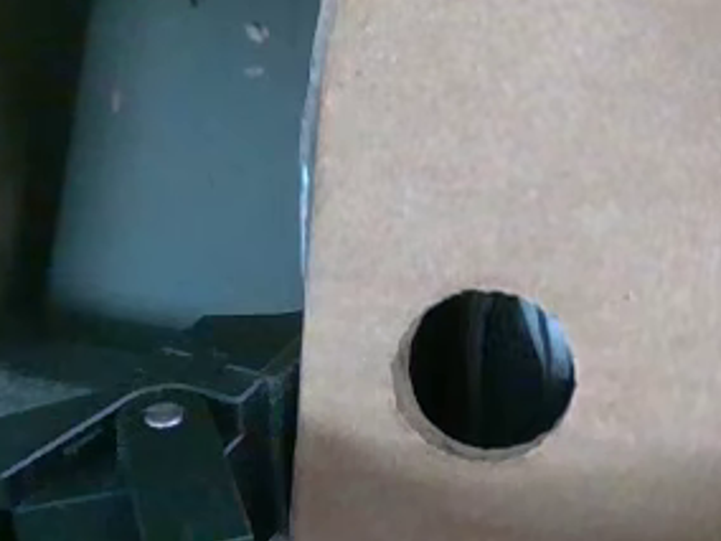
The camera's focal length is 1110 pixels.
**Question:** What is the depth value of the point near <194, 113>, in millimeters? Reply in plain English.
**Answer:** It's roughly 503 mm from the lens.

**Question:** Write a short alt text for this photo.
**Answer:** A close view of brown cardboard with a round hole in it, next to dark mechanical parts.

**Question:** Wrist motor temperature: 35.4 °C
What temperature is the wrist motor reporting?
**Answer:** The wrist motor is reporting 35.4 °C.

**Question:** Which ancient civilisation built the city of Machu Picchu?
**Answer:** The Inca

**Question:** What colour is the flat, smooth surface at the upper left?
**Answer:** Blue-grey

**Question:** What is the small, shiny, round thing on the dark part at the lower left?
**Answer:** It looks like the head of a rivet or screw.

